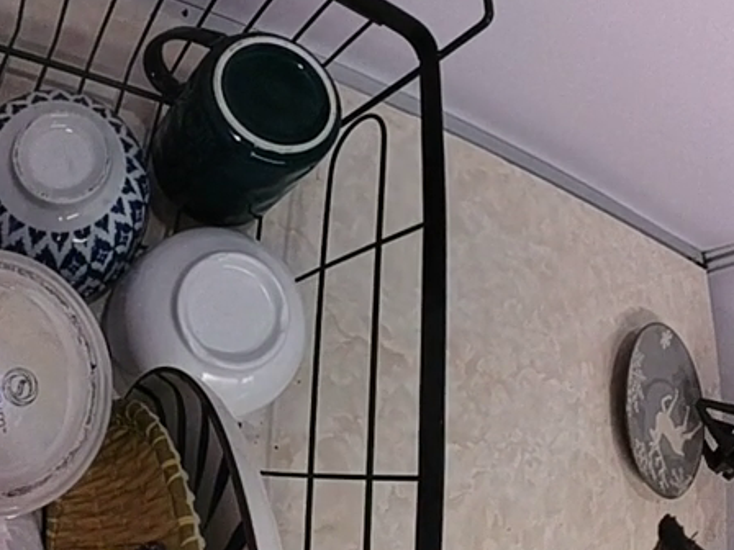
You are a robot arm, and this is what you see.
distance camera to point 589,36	0.43 m
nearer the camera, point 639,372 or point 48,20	point 48,20
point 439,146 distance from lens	0.28 m
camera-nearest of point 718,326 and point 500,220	point 500,220
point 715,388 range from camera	0.76 m
